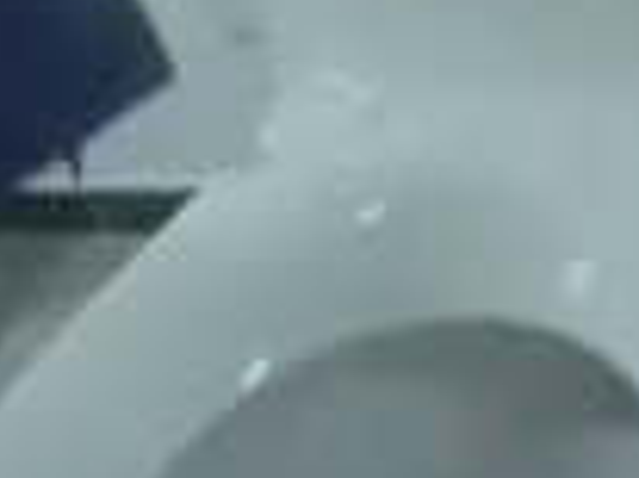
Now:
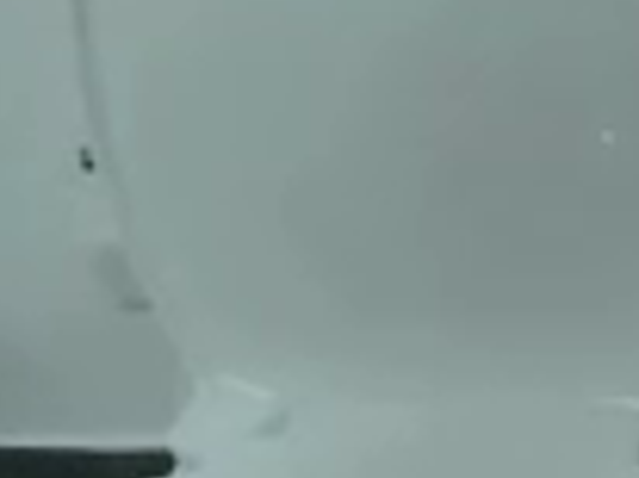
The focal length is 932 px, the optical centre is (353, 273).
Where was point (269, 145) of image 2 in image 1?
out of view
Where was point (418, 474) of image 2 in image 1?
[531, 171]
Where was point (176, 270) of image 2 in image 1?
out of view
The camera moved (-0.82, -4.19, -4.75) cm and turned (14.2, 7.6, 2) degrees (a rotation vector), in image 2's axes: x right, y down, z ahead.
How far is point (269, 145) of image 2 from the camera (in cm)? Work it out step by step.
In image 1: out of view, so can't triangulate
Depth ≈ 46.6 cm
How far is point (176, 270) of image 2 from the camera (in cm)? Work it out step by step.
In image 1: out of view, so can't triangulate
Depth ≈ 51.9 cm
